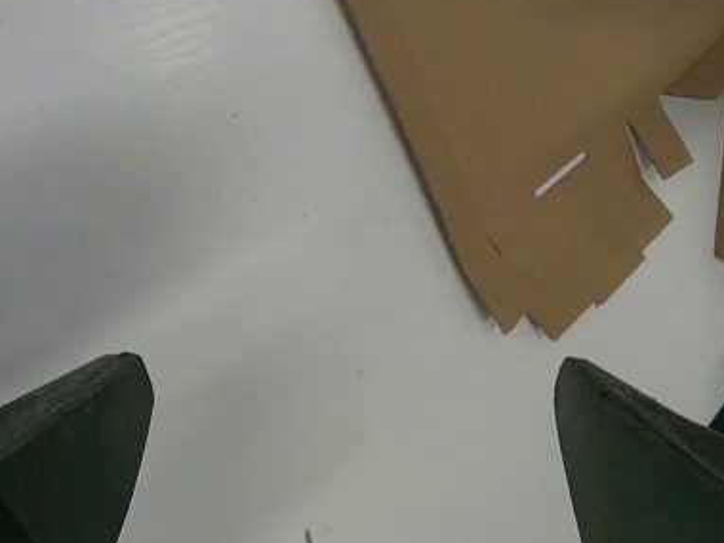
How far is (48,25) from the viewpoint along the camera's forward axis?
0.770 ft

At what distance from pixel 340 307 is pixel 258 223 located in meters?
0.049

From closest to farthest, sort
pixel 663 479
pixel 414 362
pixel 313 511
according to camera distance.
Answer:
1. pixel 663 479
2. pixel 313 511
3. pixel 414 362

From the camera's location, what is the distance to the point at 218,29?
26.9cm

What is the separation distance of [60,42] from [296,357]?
13.7 centimetres

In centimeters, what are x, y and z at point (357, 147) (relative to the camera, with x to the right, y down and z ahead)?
(-0.2, -5.0, 30.6)

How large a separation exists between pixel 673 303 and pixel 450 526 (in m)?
0.211

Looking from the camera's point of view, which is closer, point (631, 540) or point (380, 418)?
point (631, 540)

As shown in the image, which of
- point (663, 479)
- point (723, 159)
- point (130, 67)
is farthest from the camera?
point (723, 159)

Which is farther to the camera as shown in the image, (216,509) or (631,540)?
(216,509)

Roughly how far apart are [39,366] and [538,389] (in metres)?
0.238

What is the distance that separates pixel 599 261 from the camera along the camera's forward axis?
401 millimetres

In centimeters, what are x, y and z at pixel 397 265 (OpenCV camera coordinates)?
(1.5, -0.2, 31.9)

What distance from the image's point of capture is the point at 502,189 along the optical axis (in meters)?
0.358

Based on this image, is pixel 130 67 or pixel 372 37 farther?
pixel 372 37

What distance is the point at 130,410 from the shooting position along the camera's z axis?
139 mm

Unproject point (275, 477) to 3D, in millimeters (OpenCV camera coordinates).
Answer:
(-33, 78, 283)

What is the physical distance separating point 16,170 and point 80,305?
46 mm

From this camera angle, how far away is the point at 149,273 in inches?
10.00

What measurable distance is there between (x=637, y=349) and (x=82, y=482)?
37.2cm

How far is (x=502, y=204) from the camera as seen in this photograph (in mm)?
357

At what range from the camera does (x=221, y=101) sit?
0.270 metres

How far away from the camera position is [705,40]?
472 mm
